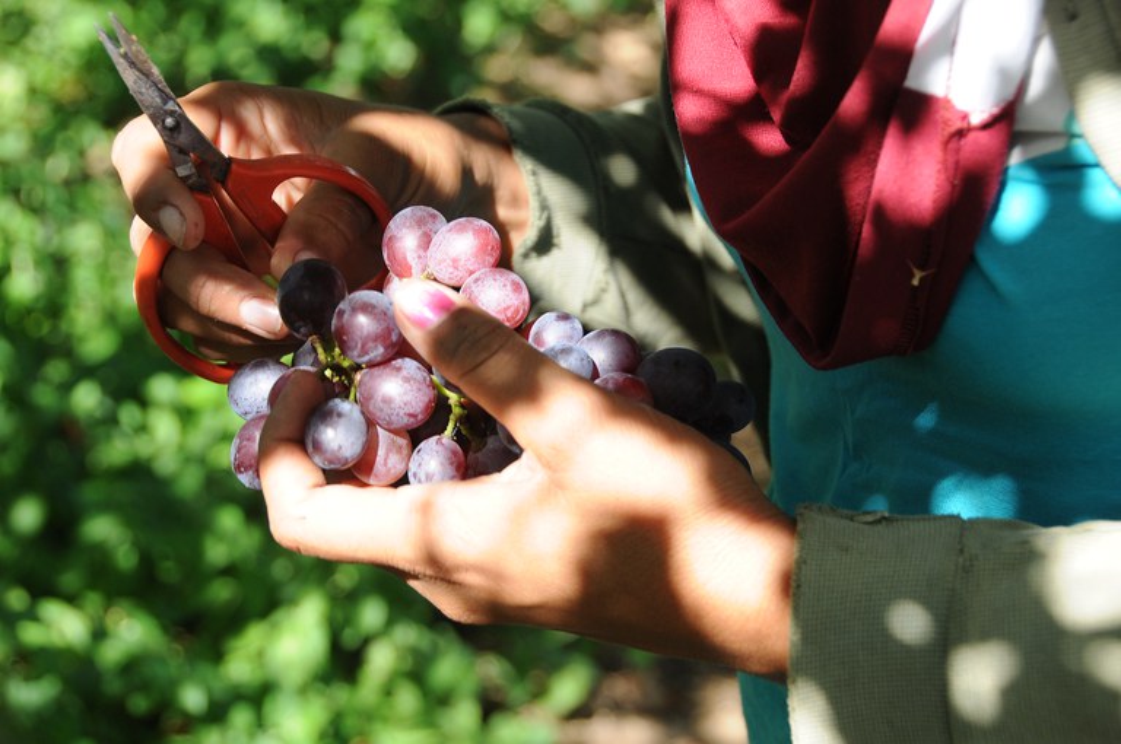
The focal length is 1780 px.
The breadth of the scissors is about 7.6 cm.
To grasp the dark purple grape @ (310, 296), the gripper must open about 2.0 cm.
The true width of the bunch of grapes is 8.3 cm.
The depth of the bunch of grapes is 55.1 cm.
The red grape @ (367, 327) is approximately 2.3 cm in width.
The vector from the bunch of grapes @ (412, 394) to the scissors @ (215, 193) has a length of 12.3 cm.
